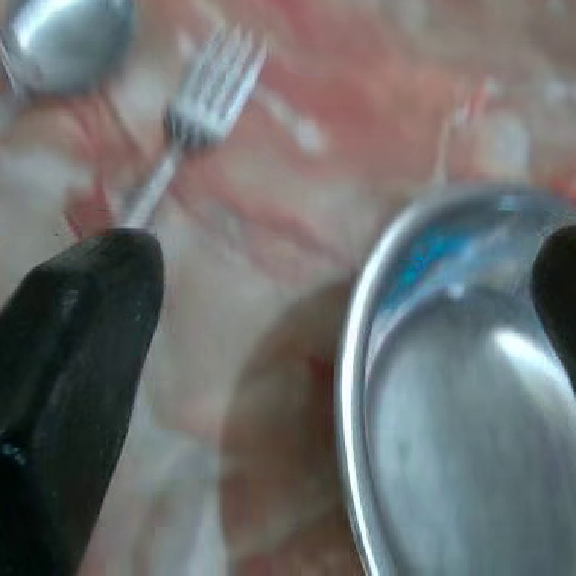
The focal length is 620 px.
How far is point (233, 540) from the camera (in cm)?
15.8
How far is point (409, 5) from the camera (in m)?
0.33
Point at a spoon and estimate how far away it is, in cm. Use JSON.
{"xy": [43, 43], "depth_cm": 18.9}
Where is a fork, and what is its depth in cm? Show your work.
Location: (193, 120)
Edge pixels: (165, 116), (213, 145)
Span in pixels = √((213 − 165)² + (145 − 116)²) = 56 px
Physical span ≈ 1.9 cm
Depth = focal length × physical span ÷ span in pixels = 620 × 1.9 ÷ 56 = 21.0 cm
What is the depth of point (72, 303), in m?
0.07
